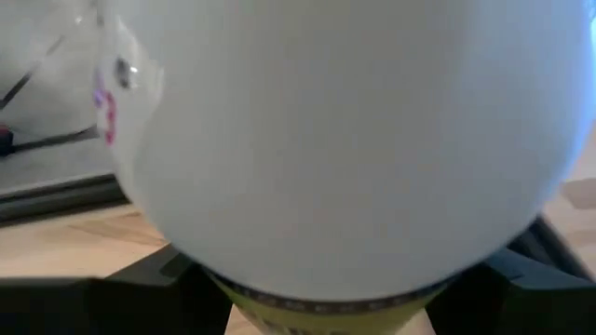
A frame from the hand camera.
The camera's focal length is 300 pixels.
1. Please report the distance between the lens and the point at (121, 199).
0.238 m
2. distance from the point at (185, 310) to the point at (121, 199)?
0.218 m
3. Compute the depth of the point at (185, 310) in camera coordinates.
0.055 m
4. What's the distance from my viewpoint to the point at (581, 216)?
0.184 m
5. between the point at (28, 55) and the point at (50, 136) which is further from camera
the point at (28, 55)
